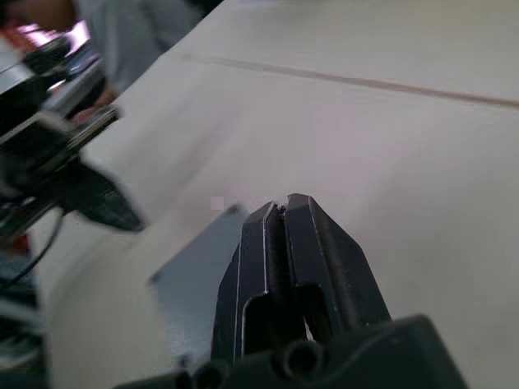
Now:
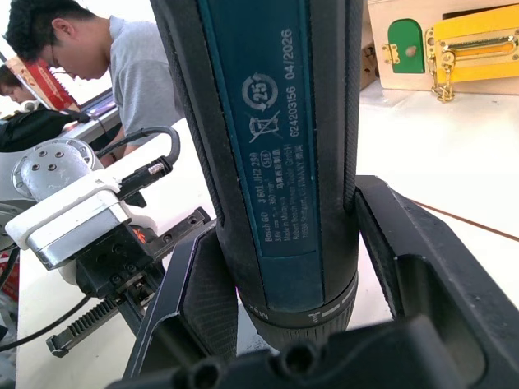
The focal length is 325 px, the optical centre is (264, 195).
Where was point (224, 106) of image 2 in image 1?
moved
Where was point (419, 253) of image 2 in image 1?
on the gripper
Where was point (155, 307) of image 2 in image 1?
on the gripper
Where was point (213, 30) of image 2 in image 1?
out of view
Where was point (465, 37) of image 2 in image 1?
out of view
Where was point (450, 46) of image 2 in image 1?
out of view
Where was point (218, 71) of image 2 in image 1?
moved
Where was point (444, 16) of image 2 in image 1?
out of view
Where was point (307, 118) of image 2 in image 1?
moved
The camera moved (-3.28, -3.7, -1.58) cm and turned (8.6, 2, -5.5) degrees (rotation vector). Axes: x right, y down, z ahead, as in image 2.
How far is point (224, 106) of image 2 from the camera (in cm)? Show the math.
In image 1: it moved, so can't triangulate
Estimated depth ≈ 5.6 cm
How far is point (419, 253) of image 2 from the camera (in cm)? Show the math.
In image 1: it moves with the camera, so can't triangulate
Estimated depth ≈ 5.6 cm
